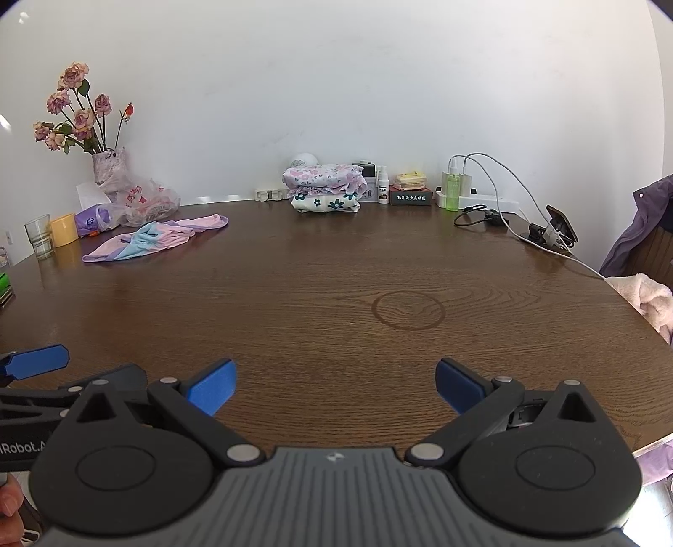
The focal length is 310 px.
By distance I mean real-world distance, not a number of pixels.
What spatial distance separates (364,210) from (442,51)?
1.677ft

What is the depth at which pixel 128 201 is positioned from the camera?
2.617ft

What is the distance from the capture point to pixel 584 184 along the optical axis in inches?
28.59

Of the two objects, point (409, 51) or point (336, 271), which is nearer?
point (336, 271)

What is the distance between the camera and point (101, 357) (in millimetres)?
252

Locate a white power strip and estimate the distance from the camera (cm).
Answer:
(506, 205), 70.5 cm

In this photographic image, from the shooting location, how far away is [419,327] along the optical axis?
0.970ft

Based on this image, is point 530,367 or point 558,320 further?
point 558,320

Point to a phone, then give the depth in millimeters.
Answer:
(562, 221), 485 millimeters

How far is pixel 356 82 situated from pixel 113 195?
2.547ft

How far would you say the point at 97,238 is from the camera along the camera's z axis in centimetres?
65.5

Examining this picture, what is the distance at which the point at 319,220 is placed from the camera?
0.633 meters

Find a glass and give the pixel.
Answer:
(39,234)

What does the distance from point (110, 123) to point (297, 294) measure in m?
1.011

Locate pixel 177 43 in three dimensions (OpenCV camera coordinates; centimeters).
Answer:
(-50.5, -76.7, 67.4)

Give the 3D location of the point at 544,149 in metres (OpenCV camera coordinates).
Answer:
(0.607, -0.399, 0.710)

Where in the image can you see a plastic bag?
(145,202)

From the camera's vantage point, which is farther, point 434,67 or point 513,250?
point 434,67

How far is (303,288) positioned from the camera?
0.374 metres

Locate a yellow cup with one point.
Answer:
[64,229]

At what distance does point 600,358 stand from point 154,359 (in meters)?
0.435

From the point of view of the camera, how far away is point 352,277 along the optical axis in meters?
0.396
